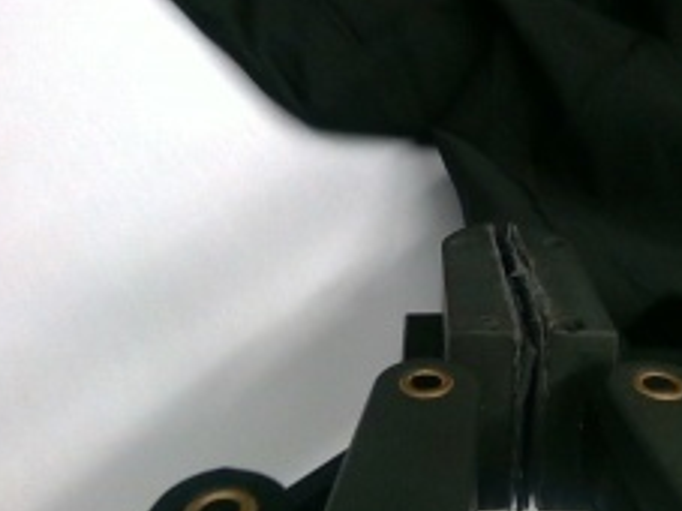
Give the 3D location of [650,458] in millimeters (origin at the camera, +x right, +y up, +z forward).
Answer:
(28, -19, 57)

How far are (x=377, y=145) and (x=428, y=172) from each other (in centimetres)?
1.7

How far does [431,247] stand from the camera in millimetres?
178

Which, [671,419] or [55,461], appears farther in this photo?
[55,461]

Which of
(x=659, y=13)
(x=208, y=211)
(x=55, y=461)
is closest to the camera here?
(x=55, y=461)

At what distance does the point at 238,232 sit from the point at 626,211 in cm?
11.4

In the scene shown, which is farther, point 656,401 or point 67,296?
point 67,296

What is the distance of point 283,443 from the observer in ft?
0.514

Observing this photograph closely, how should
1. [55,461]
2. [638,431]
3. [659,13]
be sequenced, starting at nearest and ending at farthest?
1. [638,431]
2. [55,461]
3. [659,13]

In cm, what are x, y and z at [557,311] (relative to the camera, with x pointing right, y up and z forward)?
(2.8, -0.7, 8.0)

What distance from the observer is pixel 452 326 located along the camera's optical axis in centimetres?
8.1

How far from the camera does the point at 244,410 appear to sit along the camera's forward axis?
0.160 meters

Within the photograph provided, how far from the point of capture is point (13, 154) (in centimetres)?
18.8

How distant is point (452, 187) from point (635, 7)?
0.364 feet

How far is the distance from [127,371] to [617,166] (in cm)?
14.8

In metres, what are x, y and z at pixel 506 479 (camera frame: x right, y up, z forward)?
(0.020, -0.028, 0.079)

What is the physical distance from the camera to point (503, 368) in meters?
0.079

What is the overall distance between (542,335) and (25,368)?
0.130 m

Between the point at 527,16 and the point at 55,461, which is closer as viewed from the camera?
the point at 55,461

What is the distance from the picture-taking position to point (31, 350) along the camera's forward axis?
165 millimetres

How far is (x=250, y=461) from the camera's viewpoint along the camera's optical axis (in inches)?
6.10

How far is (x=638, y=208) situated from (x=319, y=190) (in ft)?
0.318

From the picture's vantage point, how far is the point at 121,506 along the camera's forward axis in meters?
0.151
